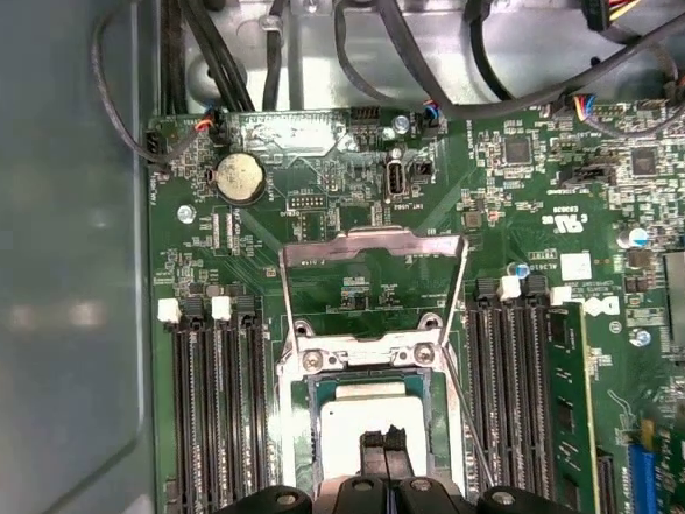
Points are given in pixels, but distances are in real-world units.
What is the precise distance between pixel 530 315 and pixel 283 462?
120 mm

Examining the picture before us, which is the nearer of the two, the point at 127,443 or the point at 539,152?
the point at 127,443

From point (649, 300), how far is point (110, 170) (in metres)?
0.231

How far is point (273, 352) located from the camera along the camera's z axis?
0.638 feet

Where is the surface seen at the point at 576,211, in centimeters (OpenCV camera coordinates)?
(10.4, -2.0, 20.4)

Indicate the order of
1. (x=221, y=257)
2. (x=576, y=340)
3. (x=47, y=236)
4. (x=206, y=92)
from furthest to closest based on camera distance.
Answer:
(x=206, y=92)
(x=221, y=257)
(x=576, y=340)
(x=47, y=236)

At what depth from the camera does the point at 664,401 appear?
199mm

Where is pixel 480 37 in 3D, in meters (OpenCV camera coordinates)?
(0.064, -0.102, 0.212)

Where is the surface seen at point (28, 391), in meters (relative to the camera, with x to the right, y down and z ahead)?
(-0.081, 0.035, 0.119)

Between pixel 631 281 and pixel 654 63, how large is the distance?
0.362ft

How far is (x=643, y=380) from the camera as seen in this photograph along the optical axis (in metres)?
0.200

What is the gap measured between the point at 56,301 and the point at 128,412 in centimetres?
6.2

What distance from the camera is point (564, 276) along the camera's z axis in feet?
0.660

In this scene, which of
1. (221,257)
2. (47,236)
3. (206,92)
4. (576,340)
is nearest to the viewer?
(47,236)

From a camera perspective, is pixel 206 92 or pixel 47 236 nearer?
pixel 47 236

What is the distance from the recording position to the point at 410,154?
0.203 m

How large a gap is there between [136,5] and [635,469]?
0.287 metres

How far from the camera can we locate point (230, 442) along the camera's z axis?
19.0 centimetres

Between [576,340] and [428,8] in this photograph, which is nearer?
[576,340]

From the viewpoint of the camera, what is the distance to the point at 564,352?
17.9cm

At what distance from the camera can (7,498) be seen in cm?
10.9

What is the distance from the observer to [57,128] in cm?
14.0

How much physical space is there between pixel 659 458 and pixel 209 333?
0.620 ft
